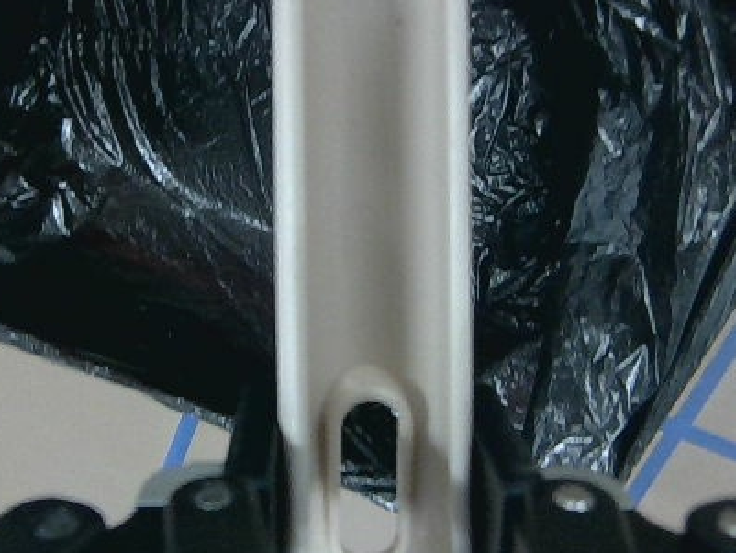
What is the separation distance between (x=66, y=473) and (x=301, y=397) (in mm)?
353

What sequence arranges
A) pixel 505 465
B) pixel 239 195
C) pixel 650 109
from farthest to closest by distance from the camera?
pixel 239 195 → pixel 650 109 → pixel 505 465

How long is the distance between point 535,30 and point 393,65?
0.710 feet

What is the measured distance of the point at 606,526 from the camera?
0.353ft

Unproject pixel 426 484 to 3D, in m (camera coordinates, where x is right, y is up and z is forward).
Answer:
(0.010, -0.035, 0.149)

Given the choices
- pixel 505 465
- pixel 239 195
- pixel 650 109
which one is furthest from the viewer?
pixel 239 195

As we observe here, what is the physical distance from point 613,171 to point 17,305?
259 millimetres

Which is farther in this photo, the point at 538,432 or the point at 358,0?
the point at 538,432

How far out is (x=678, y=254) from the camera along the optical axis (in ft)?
1.14

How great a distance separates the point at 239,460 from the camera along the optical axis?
0.13m

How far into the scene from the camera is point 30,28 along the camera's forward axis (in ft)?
1.11

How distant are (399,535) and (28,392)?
1.113ft

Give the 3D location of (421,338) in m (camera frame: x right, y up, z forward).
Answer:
(0.009, -0.011, 0.147)

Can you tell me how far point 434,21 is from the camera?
143 mm

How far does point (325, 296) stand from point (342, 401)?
1.8cm

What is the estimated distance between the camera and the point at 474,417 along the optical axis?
14.7cm

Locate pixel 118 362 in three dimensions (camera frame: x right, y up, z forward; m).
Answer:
(-0.111, -0.039, 0.375)

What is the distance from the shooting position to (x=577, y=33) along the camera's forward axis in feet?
1.09

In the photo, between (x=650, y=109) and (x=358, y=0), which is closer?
(x=358, y=0)

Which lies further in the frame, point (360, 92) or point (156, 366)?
point (156, 366)

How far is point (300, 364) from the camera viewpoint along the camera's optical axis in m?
0.14

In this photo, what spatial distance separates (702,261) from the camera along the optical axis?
34.9cm

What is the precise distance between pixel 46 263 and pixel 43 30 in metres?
0.10
